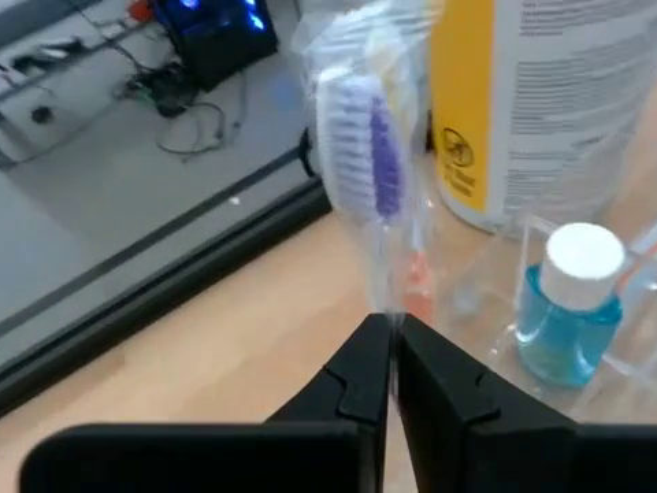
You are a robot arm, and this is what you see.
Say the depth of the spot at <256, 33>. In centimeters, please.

Close to 219.2 centimetres.

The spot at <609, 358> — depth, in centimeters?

20.3 centimetres from the camera.

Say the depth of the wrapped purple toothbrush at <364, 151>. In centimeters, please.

Approximately 10.5 centimetres.

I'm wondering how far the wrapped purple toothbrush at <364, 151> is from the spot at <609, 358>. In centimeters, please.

That's roughly 17.6 centimetres.

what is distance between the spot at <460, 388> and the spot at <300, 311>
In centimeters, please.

Roughly 20.3 centimetres.

